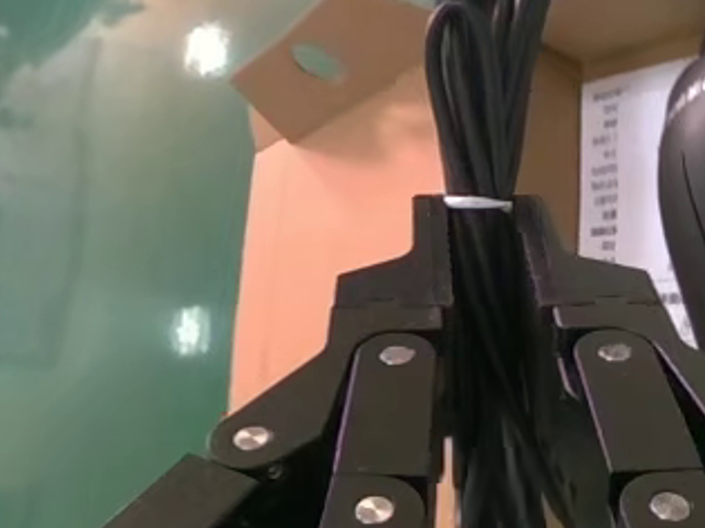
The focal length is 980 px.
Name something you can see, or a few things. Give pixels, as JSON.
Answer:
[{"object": "cable", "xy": [491, 63]}]

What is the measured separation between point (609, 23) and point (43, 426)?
2.114 meters

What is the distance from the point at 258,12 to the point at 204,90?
198mm

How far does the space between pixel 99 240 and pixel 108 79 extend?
1.325 ft

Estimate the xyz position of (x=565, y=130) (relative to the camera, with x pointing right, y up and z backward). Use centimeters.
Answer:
(7.9, 5.0, -35.5)

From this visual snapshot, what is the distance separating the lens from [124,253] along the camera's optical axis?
82.05 inches

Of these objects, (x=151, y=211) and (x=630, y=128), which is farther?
(x=151, y=211)

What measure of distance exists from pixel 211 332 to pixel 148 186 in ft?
1.441

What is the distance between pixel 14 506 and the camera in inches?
89.85

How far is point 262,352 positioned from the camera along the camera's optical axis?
18.18 inches

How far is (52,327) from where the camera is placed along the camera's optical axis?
7.550 feet

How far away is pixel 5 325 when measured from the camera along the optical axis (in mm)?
2525

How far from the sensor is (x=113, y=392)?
2.020 metres

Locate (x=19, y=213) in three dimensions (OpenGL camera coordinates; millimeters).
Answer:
(-866, 136, -2600)

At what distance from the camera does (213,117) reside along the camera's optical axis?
1.911m

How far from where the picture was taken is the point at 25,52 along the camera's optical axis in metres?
2.785
